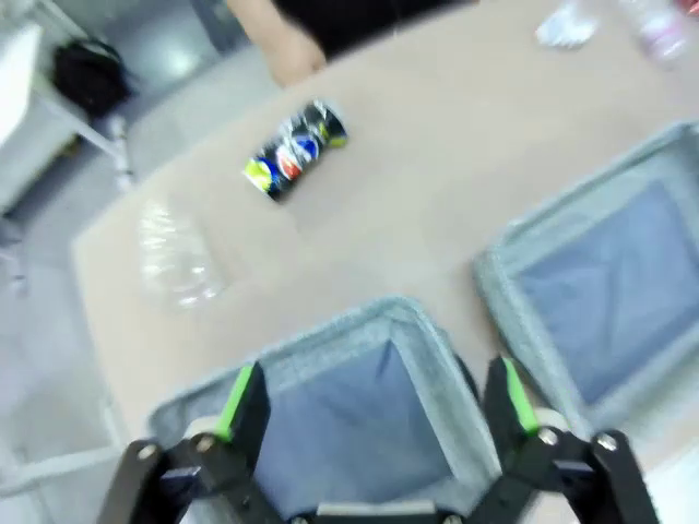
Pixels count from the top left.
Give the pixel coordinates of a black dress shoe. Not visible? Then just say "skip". skip
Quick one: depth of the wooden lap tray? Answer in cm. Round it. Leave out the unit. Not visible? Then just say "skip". skip
